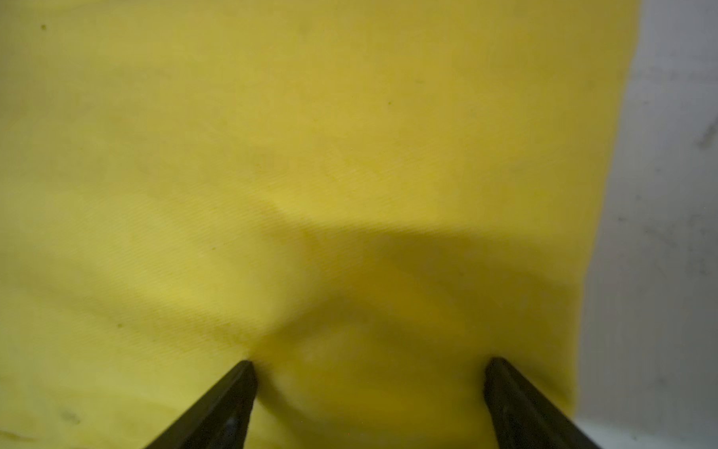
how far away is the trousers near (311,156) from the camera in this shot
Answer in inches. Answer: Approximately 3.6 in.
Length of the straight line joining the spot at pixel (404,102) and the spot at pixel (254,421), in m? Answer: My estimate is 0.130 m.
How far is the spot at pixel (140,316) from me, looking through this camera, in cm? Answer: It's 10.0 cm away.
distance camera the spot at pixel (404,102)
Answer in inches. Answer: Approximately 3.6 in.
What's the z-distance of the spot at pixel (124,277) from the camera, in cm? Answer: 9.9 cm from the camera.
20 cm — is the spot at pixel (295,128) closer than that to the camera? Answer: yes
